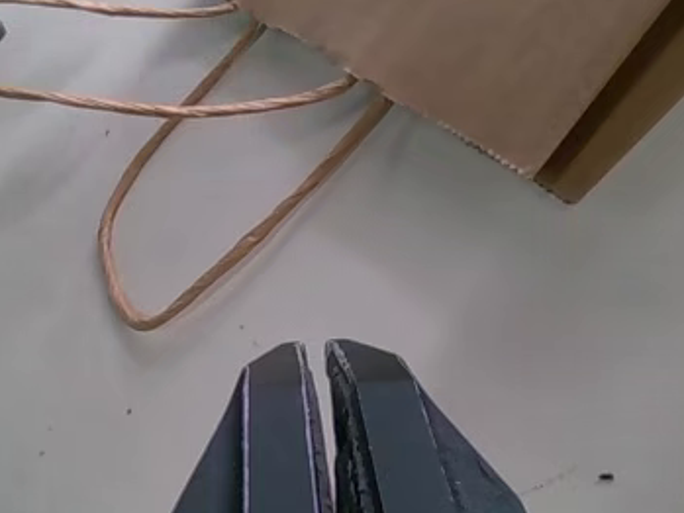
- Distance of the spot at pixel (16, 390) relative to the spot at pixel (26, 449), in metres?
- ~0.023 m
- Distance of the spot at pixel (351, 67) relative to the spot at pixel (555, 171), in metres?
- ~0.064 m
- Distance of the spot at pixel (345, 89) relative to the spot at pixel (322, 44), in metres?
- ~0.014 m
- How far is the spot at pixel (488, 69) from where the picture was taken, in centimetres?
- ~17.1 cm
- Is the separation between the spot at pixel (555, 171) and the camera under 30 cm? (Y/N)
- Y
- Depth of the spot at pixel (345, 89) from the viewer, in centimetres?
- ~22.0 cm
